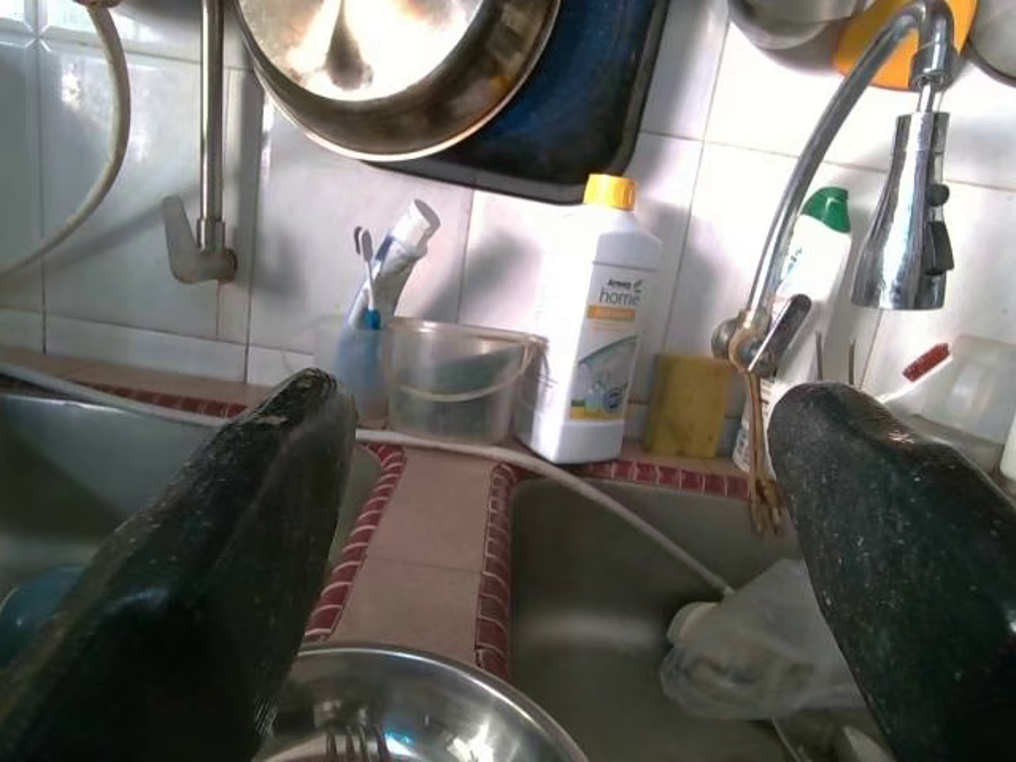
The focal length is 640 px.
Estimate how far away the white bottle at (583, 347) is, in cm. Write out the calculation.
Actual span ~ 22.3 cm
Edges: (560, 463), (618, 179)
Apparent span = sqrt((618 - 560)**2 + (463 - 179)**2) = 290 px
Distance = focal length * actual span / apparent span = 640 * 22.3 / 290 = 49.2 cm
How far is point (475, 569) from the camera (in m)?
0.34
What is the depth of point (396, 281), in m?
0.51
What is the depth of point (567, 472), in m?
0.50
